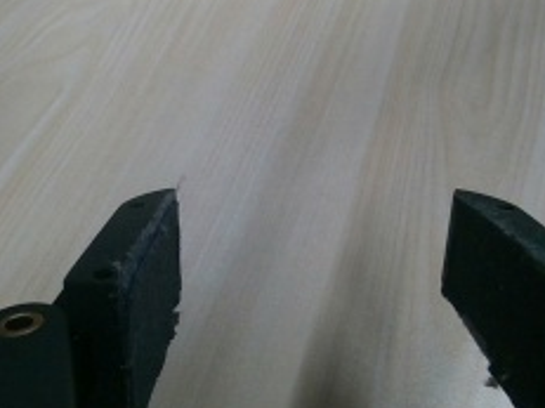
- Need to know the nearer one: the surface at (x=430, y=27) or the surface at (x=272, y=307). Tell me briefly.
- Going with the surface at (x=272, y=307).
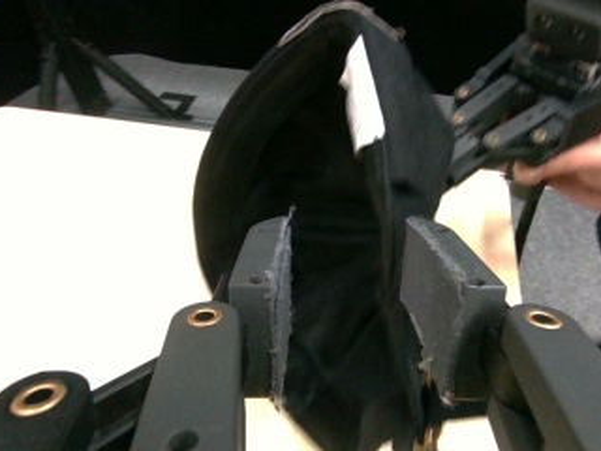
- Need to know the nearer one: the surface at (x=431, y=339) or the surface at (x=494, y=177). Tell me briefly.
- Going with the surface at (x=431, y=339).
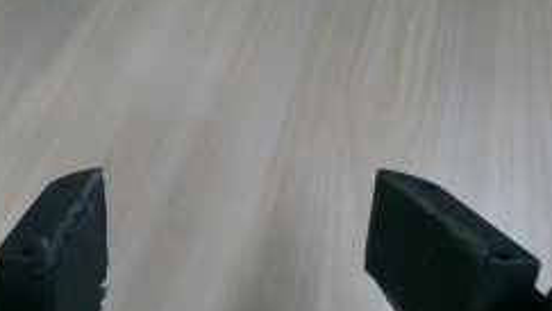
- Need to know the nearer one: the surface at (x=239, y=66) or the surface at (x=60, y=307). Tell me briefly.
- Going with the surface at (x=60, y=307).
